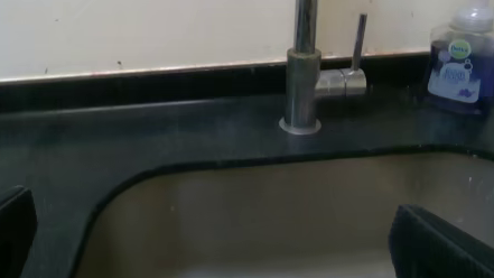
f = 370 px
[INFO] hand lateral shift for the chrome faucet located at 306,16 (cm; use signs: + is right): 9.8
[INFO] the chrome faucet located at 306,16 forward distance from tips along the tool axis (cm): 32.9
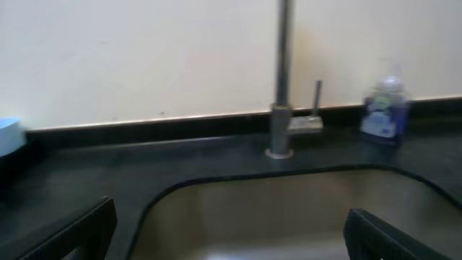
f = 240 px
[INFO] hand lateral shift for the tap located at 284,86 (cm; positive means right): 8.7
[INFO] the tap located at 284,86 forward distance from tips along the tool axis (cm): 33.0
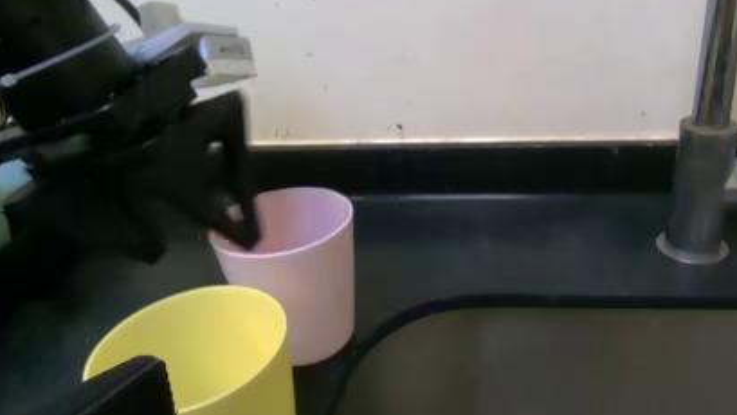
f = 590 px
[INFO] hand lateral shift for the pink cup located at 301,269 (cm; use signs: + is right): -8.4
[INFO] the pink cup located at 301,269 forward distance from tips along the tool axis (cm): 18.0
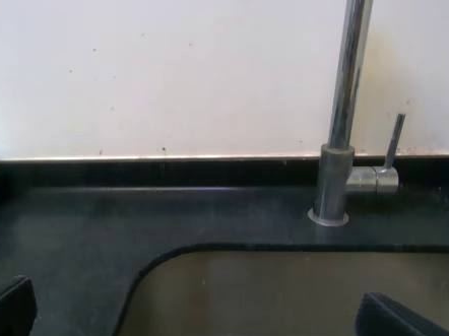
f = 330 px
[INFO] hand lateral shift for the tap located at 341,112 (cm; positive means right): 16.3
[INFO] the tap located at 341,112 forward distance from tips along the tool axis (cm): 31.2
